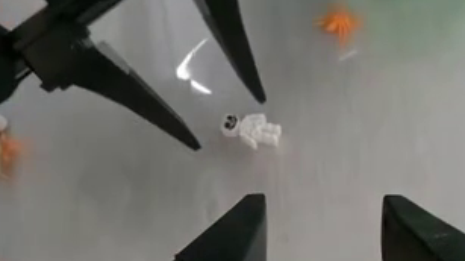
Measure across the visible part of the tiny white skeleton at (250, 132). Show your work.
Physical size ≈ 3.3 cm
Endpoints: (221, 132), (280, 132)
Size in the image = 280 - 221 = 59 px
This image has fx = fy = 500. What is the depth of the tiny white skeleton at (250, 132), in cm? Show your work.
Depth = focal length × physical size / size in the image = 500 × 3.3 / 59 = 28.0 cm
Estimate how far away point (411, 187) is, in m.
0.265
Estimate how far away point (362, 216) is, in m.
0.261
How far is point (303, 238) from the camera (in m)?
0.259
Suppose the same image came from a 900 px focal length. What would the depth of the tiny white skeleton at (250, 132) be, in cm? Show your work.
Depth = focal length × physical size / size in the image = 900 × 3.3 / 59 = 50.3 cm
